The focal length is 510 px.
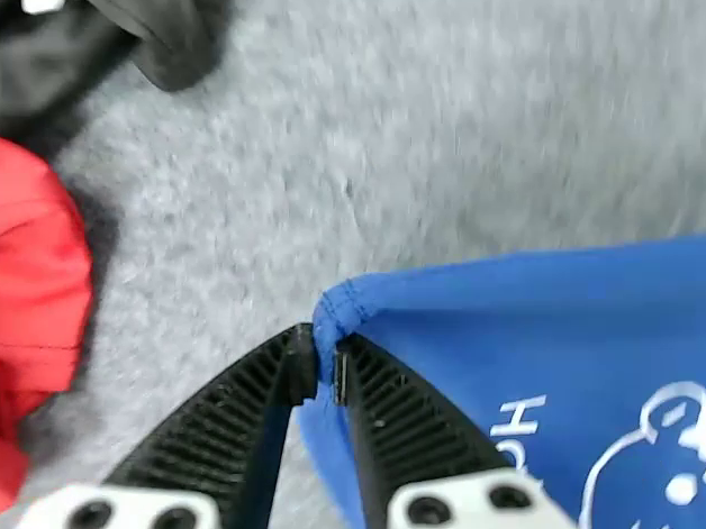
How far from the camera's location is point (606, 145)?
20.4 centimetres

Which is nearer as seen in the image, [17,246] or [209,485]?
[209,485]

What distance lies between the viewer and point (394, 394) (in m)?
0.10

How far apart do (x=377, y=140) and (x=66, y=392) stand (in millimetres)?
163

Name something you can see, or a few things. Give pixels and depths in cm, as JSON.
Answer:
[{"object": "dark garment", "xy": [108, 39], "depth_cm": 17.4}]

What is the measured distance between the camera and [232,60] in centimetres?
19.7

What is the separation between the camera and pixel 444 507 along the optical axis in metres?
0.07

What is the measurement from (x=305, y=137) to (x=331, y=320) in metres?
0.09

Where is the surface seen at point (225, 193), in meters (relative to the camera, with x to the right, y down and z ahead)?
(-0.051, -0.028, 0.202)

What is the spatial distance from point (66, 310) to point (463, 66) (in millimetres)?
180

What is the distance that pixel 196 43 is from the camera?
179 mm

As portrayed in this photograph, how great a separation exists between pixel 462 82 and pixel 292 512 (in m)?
0.19

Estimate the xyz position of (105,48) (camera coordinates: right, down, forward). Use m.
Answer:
(-0.087, -0.076, 0.177)

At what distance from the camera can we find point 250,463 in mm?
85

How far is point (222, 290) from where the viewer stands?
0.21m

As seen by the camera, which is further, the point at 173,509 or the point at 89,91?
the point at 89,91

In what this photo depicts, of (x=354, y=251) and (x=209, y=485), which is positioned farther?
(x=354, y=251)

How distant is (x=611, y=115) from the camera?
202mm
